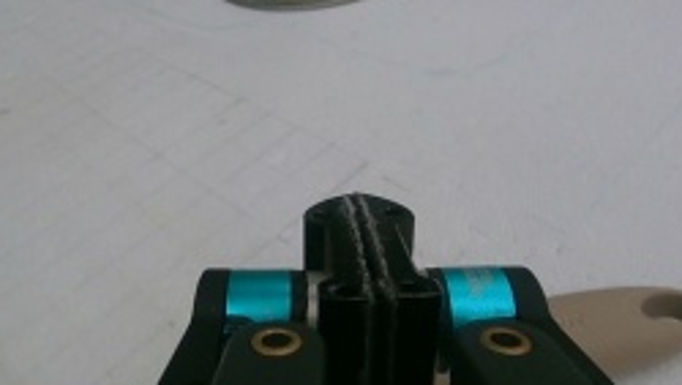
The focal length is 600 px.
Question: How far away does the point at (435,165) sit from the point where this was shot? Use a full sentence.
Answer: The depth of the point at (435,165) is 22.4 cm.

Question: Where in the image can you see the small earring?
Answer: I don't see any small earring in this image.

Question: What is the depth separation between the point at (462,296) and the point at (290,94), the farther of the two? Use a full sentence.
Answer: The point at (290,94) is more remote from the camera than the point at (462,296) by 19.4 cm.

